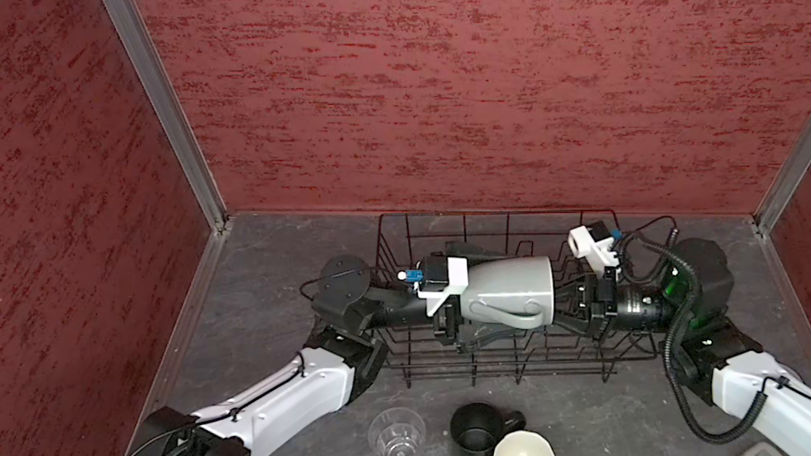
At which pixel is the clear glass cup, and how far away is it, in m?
(397, 437), 0.915 m
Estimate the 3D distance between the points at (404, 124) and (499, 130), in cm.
18.2
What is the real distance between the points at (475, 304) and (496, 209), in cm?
64.8
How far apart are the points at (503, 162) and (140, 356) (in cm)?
75.5
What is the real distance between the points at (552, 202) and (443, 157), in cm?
26.8
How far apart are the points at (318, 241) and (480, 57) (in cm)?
49.7
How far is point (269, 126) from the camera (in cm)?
110.7
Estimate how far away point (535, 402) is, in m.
0.96
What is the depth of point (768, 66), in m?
1.01
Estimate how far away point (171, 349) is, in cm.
107.9
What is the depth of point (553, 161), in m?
1.16
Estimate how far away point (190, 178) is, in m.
1.16
